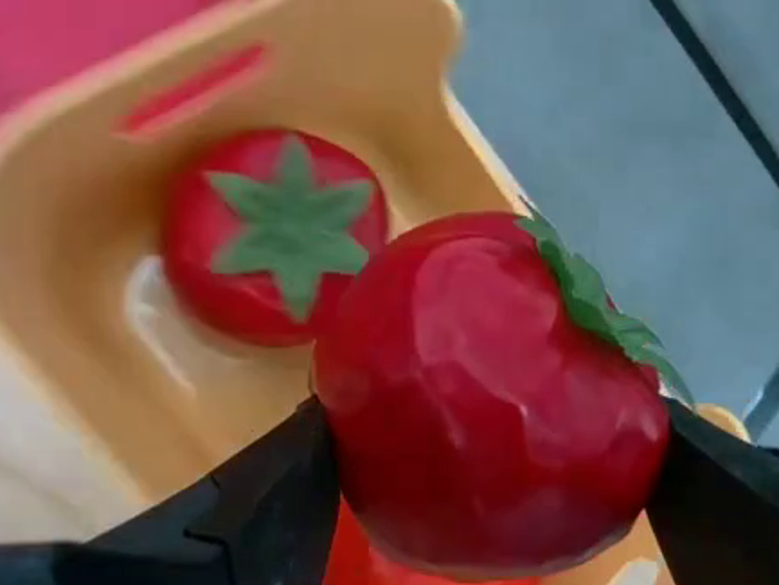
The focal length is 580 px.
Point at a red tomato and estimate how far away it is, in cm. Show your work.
Position in the image: (276, 224)
Endpoints: (201, 317), (330, 144)
Size in pixels = √((330 - 201)² + (317 - 144)²) = 216 px
Real size ≈ 5.9 cm
Distance from the camera = focal length · real size / size in pixels = 580 · 5.9 / 216 = 15.8 cm
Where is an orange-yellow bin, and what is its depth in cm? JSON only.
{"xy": [171, 396], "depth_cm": 19.2}
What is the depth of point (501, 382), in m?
0.079
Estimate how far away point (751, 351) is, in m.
1.443
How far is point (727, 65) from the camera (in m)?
1.536
